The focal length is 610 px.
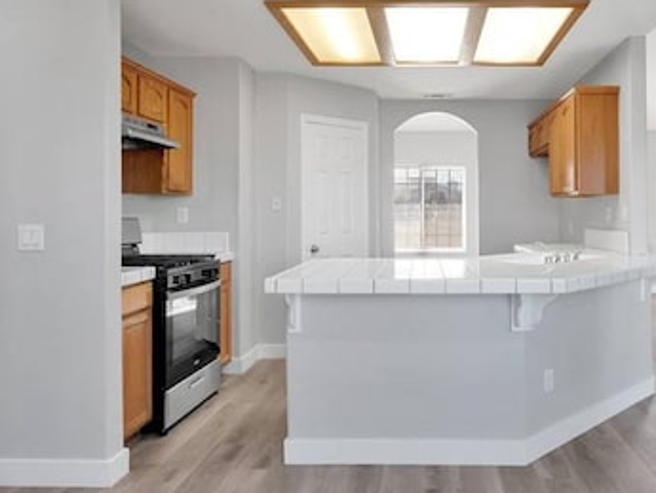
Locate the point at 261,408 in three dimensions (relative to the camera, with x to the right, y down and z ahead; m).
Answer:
(-0.38, 0.97, 3.88)

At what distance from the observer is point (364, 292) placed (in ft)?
8.85

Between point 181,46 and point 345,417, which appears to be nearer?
point 345,417

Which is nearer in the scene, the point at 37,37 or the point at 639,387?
the point at 37,37

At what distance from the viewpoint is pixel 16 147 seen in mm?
2867

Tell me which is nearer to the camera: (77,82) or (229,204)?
(77,82)

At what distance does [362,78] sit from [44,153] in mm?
3111

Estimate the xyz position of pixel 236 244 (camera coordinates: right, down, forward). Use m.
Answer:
(-0.66, -0.02, 4.81)

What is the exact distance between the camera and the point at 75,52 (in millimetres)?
2827

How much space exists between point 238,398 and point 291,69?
258 centimetres

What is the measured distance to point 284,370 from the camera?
187 inches

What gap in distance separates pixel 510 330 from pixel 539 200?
3942mm

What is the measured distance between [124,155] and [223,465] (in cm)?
234

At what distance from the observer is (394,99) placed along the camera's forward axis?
6353mm

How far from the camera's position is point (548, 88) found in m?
5.61

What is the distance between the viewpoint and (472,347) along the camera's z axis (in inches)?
111

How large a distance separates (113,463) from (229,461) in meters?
0.50

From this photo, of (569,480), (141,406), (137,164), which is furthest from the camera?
(137,164)

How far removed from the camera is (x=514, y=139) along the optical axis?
6305 mm

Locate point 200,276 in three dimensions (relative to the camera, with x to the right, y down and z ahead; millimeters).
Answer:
(-748, 176, 3898)

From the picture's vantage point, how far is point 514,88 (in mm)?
5653

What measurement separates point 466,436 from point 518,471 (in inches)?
10.6

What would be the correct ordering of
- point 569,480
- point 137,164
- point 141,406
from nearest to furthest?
point 569,480
point 141,406
point 137,164
